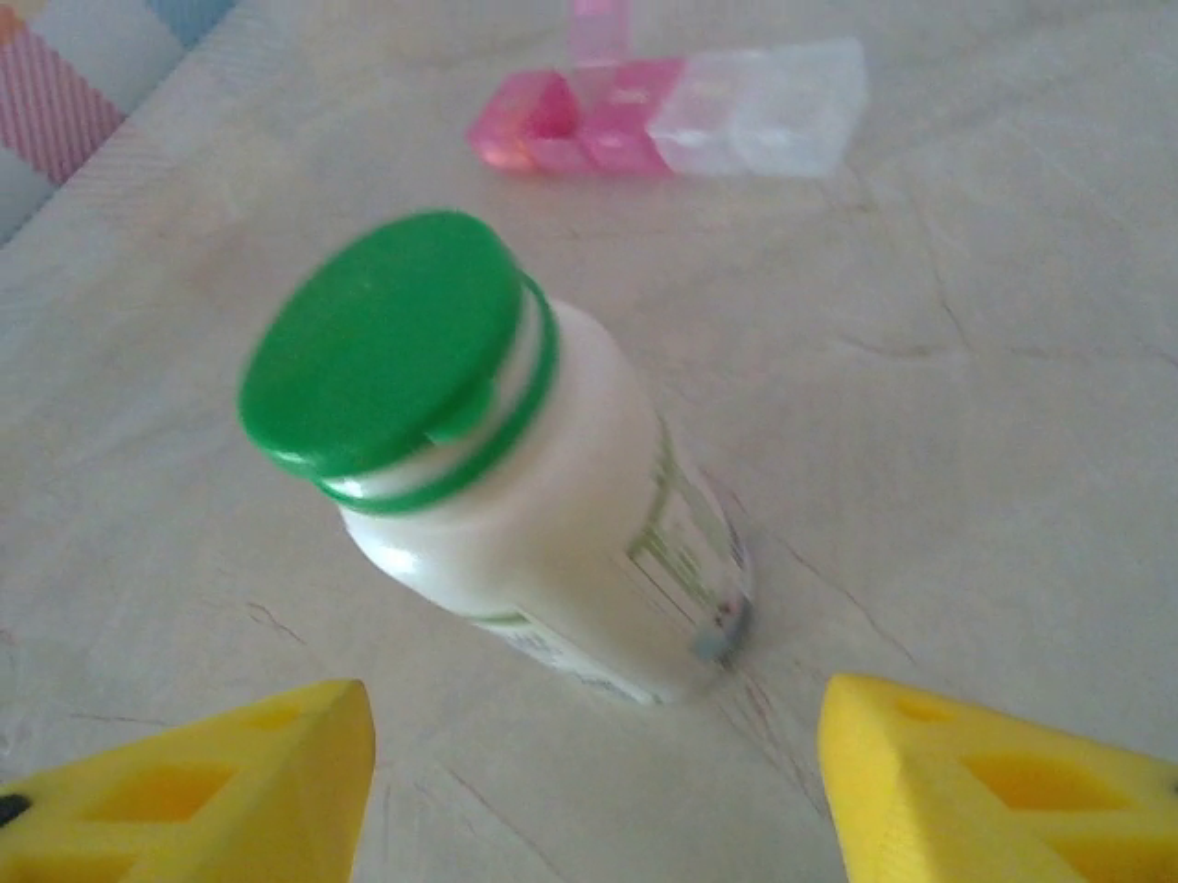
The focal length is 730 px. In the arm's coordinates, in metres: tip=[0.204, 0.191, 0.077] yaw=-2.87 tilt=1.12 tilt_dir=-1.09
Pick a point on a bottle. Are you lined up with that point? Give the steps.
Bottle: pixel (543, 525)
Spot straight below the gripper: (726, 798)
Error right in the image ≈ 0.000 m
Error up in the image ≈ 0.021 m
Image right, in the arm's axes = (cos(yaw), sin(yaw)) = (cos(-2.87), sin(-2.87)) = (-0.963, -0.268)
Image up, in the arm's axes = (-sin(yaw), cos(yaw)) = (0.268, -0.963)
Move = error right × image right + error up × image up = 0.000 × (-0.963, -0.268) + 0.021 × (0.268, -0.963) = (0.006, -0.020) m
Target = tip + move = (0.204, 0.191) + (0.006, -0.020) = (0.210, 0.171) m
Distance to move = √(0.006² + (-0.020)²) = 0.021 m
Lined up (within 0.02 m)? 0.021 ≥ 0.02, so no
